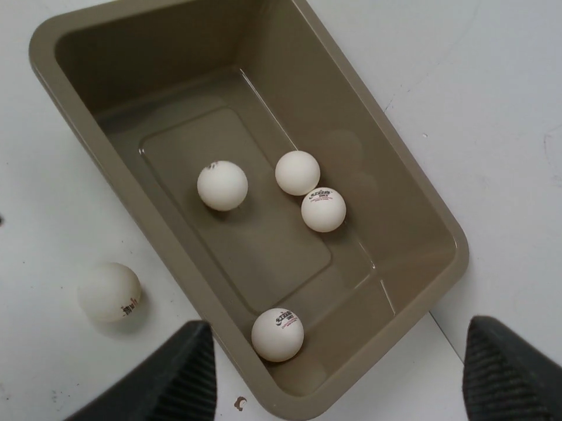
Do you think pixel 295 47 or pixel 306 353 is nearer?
pixel 306 353

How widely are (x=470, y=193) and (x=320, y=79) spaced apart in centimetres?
16.0

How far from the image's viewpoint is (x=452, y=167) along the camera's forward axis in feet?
1.41

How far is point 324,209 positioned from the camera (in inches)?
17.98

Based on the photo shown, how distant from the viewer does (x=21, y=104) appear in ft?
1.37

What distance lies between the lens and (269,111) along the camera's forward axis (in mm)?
514

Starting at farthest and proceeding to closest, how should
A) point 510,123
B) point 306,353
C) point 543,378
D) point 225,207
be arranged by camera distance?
point 225,207 → point 306,353 → point 510,123 → point 543,378

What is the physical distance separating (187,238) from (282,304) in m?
0.10

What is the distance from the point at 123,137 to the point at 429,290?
0.893ft

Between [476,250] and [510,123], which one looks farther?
[476,250]

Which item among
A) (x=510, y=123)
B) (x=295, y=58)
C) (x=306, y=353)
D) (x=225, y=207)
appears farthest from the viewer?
(x=295, y=58)

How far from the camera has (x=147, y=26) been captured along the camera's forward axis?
0.40 meters

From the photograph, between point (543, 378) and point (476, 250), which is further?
point (476, 250)

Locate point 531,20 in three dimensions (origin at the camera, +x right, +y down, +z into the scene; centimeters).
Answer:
(16.3, -12.4, 33.7)

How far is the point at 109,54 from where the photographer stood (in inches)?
15.53

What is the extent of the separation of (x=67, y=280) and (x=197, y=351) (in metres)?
0.31

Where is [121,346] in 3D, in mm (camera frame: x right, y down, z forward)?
(-112, 97, 386)

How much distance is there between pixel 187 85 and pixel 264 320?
224 millimetres

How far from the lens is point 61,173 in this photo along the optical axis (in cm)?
41.3

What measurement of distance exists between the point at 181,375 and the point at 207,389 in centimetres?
1.8

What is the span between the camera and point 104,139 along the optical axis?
339 mm

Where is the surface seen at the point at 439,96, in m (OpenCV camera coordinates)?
(0.124, -0.090, 0.411)

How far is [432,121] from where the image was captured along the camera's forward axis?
426 mm
